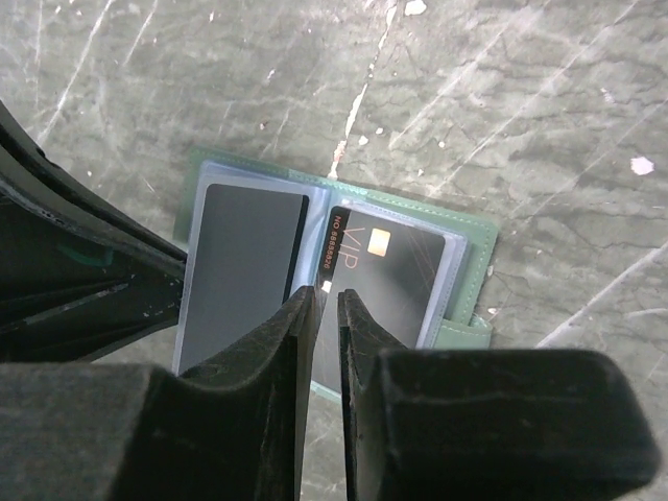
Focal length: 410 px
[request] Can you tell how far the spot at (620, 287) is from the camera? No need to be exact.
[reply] The camera is 16 cm from the spot at (620, 287).
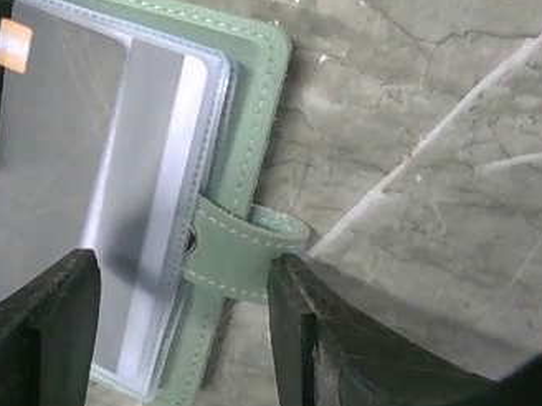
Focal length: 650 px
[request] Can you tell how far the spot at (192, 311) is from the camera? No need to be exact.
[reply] The camera is 16 cm from the spot at (192, 311).
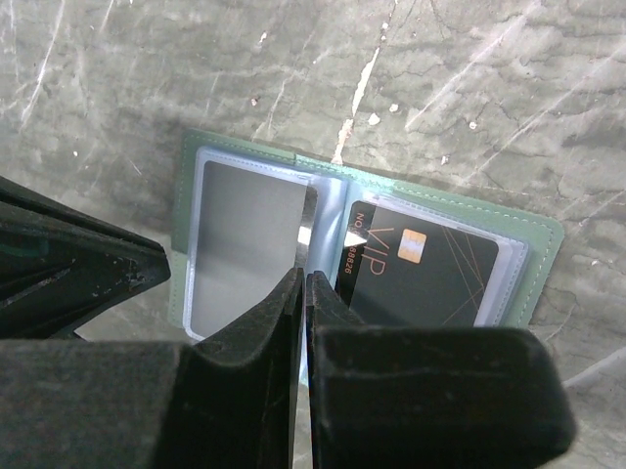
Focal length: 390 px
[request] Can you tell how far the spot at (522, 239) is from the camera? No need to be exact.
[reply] The camera is 13 cm from the spot at (522, 239).
